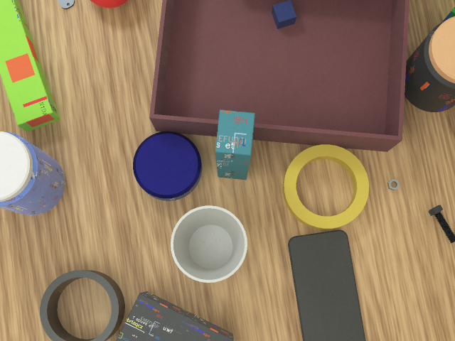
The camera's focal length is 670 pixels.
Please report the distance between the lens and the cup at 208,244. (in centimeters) Around 83.8 centimeters.
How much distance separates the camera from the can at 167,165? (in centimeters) Roughly 82.2 centimeters from the viewpoint.
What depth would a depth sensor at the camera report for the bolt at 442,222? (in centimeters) 83.5 centimeters.
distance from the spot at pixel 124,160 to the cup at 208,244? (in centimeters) Just about 15.2 centimeters.
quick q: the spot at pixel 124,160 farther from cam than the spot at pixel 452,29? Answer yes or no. Yes
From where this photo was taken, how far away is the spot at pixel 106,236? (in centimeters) Approximately 84.3 centimeters.
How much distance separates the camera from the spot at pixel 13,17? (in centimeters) It's roughly 84.7 centimeters from the lens.
